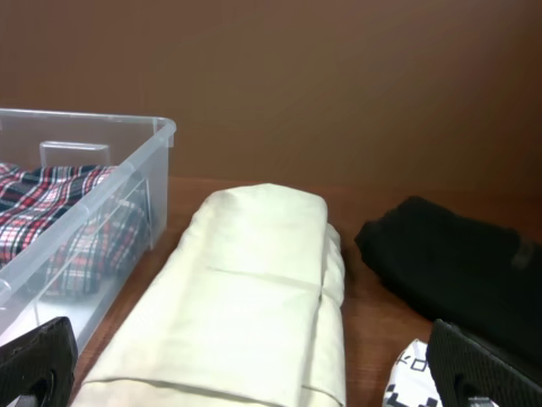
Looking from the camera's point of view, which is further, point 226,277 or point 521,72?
point 521,72

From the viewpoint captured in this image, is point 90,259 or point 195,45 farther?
point 195,45

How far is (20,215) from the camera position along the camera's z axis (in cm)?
37.0

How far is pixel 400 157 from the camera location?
0.604m

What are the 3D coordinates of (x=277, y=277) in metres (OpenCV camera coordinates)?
(0.005, 0.067, 0.336)

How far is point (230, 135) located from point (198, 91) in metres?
0.085

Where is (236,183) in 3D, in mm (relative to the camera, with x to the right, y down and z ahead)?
(-58, -33, 613)

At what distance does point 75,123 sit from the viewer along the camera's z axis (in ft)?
1.452

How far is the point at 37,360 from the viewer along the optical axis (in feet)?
0.250

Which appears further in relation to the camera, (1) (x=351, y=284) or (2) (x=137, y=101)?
(2) (x=137, y=101)

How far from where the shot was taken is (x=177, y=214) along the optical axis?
0.510 metres

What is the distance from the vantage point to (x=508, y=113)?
1.850 feet

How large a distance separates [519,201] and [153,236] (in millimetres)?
578

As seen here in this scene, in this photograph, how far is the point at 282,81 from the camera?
1.802 feet

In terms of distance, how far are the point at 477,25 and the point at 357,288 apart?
0.403 m

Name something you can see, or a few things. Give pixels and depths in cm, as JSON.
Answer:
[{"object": "cream cloth", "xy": [241, 295], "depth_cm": 31.1}]

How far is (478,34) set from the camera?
0.512 metres

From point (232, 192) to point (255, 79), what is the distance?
0.189 meters
